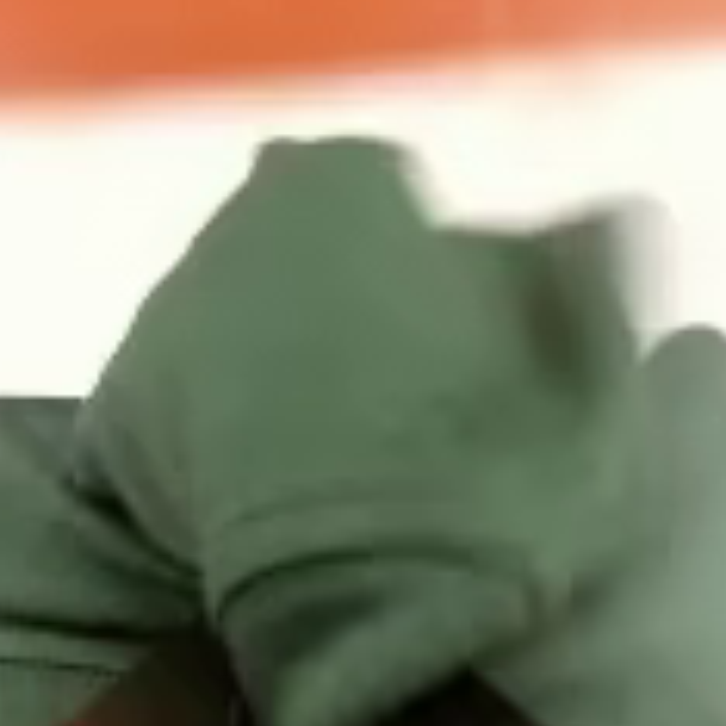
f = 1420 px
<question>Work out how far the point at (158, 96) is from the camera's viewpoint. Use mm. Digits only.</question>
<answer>547</answer>
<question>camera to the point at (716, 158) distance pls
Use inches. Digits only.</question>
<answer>20.8</answer>
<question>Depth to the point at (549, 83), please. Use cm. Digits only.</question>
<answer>53.8</answer>
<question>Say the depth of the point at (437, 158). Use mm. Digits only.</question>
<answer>532</answer>
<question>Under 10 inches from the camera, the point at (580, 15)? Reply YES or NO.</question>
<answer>NO</answer>
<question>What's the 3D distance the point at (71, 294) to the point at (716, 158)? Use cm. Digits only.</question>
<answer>24.3</answer>
